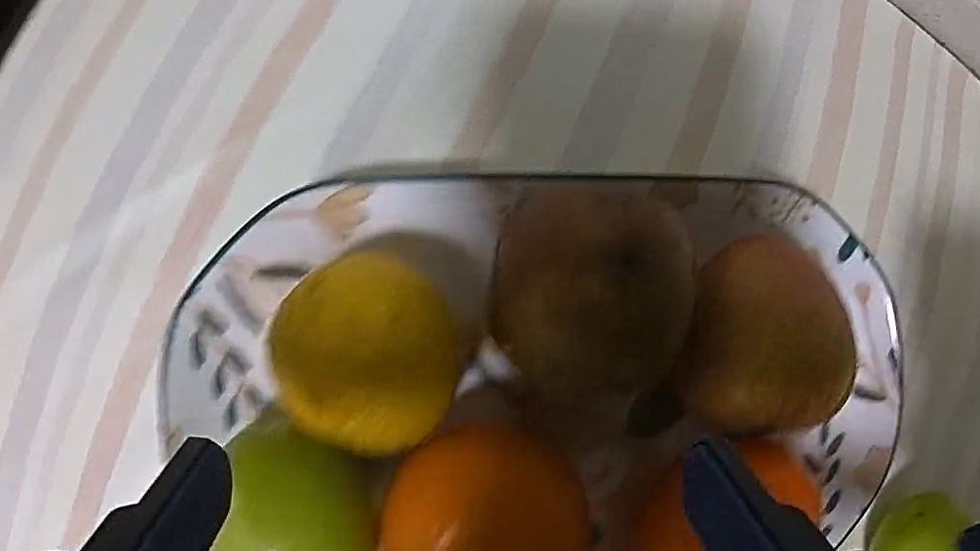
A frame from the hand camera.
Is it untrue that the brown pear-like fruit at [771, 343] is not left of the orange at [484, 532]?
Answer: No.
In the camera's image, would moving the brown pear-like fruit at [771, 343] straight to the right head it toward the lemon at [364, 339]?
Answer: No.
